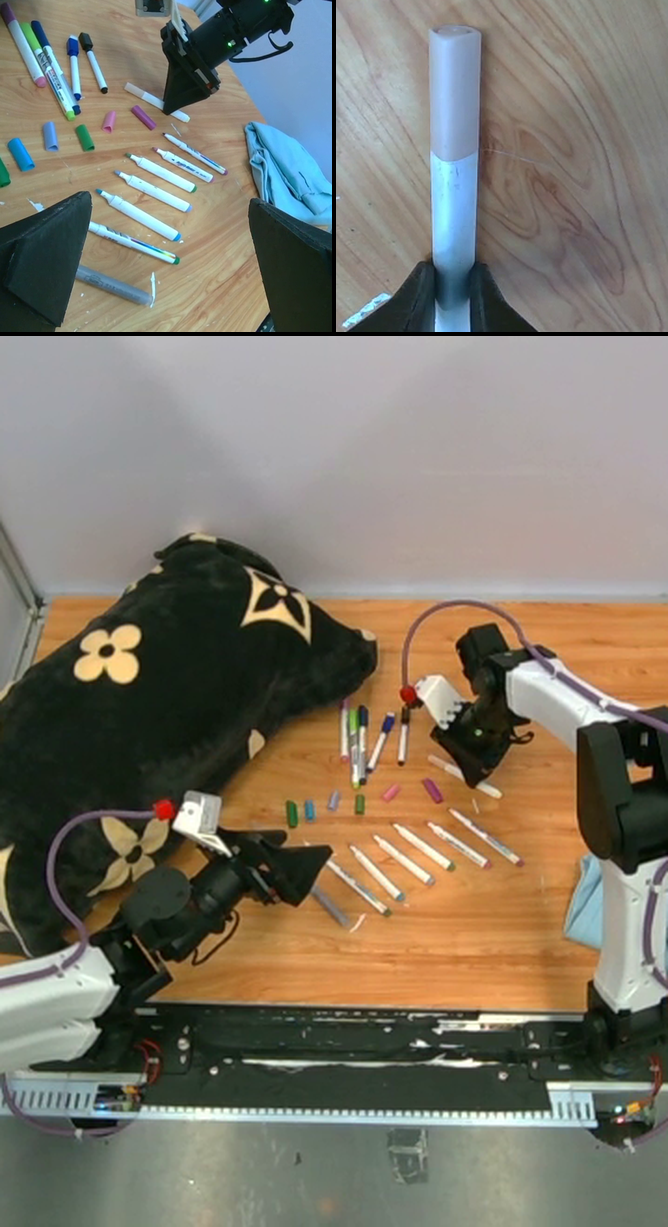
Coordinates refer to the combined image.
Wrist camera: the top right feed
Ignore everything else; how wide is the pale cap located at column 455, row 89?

about 1.2 centimeters

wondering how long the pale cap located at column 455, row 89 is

about 3.1 centimeters

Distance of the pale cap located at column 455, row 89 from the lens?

about 10.6 centimeters

